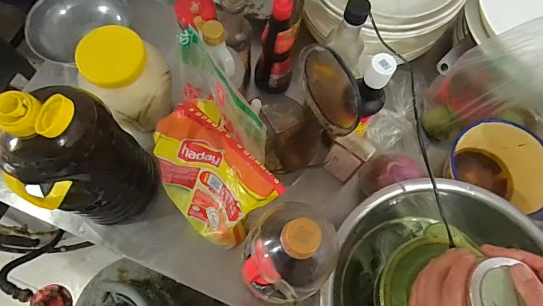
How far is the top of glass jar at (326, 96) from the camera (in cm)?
53.6
